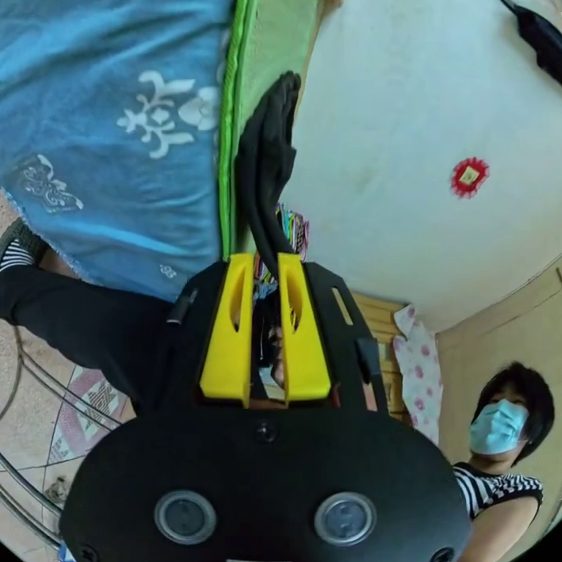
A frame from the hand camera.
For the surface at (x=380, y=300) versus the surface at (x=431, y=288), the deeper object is the surface at (x=380, y=300).
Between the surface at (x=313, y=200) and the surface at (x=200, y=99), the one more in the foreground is the surface at (x=200, y=99).
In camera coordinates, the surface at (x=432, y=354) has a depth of 2.25 m.
